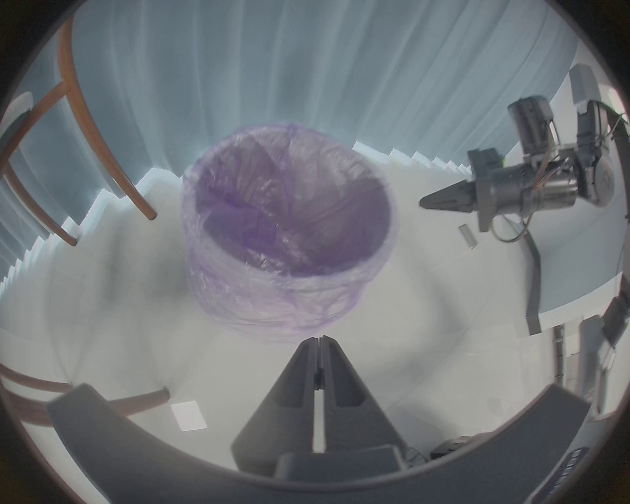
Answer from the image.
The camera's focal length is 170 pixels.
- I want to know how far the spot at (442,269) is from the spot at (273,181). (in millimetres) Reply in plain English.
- The segment joining the spot at (442,269) and the spot at (273,181) has a length of 562 millimetres.
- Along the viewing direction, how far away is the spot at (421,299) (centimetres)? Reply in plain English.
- From where the picture was taken, the spot at (421,299) is about 40.9 centimetres away.
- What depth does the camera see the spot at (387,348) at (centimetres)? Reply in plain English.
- The distance between the lens and the spot at (387,348) is 33.4 centimetres.
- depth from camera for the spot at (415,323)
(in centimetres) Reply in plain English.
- In this image, the depth of the spot at (415,323) is roughly 37.5 centimetres.
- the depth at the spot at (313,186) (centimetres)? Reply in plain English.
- Measured from the camera, the spot at (313,186) is 25.6 centimetres away.
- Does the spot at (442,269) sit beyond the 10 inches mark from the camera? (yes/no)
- yes
